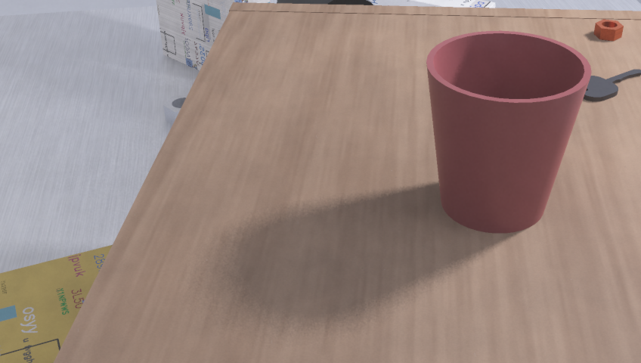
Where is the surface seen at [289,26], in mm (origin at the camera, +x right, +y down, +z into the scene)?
(-22, -111, 608)

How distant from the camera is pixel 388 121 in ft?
1.616

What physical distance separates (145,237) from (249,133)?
10.5 centimetres

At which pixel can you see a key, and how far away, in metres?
(606, 86), 0.516 metres

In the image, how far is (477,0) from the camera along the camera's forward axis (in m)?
1.159

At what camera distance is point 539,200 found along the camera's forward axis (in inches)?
15.58

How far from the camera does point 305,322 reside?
1.163 feet

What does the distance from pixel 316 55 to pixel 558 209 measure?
21.6 centimetres

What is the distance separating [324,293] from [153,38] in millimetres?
878

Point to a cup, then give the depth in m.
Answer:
(502, 135), 0.363 m

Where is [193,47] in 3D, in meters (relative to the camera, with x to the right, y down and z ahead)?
(-0.162, -0.170, 1.076)

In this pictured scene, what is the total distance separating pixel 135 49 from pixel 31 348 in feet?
1.921

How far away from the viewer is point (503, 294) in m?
0.366

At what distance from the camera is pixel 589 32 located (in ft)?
1.934

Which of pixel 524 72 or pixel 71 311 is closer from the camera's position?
pixel 524 72

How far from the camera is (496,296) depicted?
1.200 ft

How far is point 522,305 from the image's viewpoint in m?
0.361

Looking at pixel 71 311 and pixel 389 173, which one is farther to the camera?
pixel 71 311

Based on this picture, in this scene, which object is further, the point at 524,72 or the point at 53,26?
the point at 53,26
